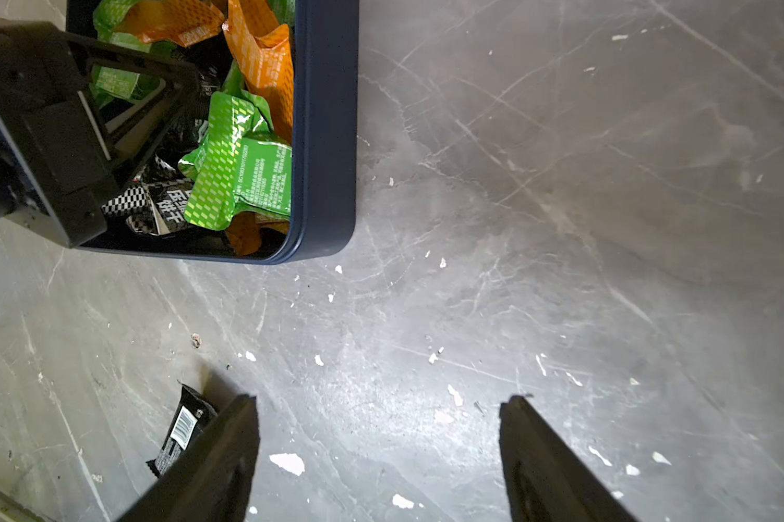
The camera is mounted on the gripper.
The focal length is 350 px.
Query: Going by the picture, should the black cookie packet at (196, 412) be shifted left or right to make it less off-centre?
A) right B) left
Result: A)
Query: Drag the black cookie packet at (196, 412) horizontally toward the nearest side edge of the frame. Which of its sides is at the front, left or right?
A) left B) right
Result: A)
